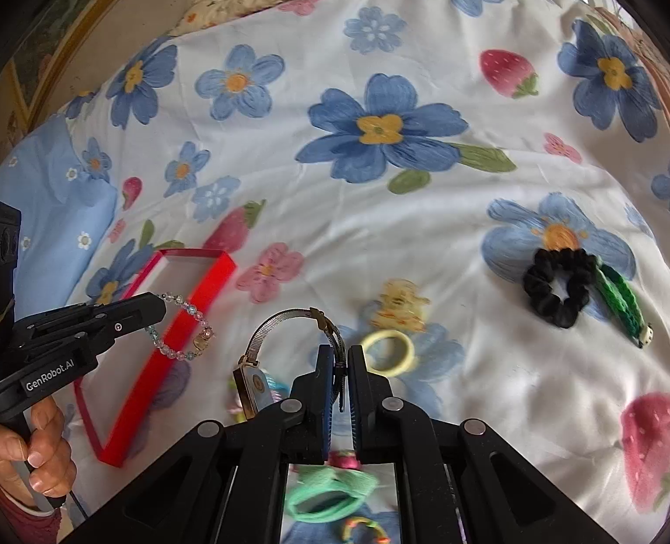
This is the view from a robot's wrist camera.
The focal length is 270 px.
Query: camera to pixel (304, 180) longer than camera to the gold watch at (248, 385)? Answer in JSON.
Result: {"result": true}
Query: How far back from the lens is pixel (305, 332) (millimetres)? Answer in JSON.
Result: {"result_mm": 217}
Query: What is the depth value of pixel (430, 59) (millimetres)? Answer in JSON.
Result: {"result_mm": 344}
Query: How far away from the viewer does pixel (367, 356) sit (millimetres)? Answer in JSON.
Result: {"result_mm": 188}
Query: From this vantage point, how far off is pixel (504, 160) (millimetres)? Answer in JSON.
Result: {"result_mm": 294}
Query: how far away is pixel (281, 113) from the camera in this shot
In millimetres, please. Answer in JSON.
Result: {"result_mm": 439}
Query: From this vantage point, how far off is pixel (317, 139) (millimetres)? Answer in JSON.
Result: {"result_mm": 439}
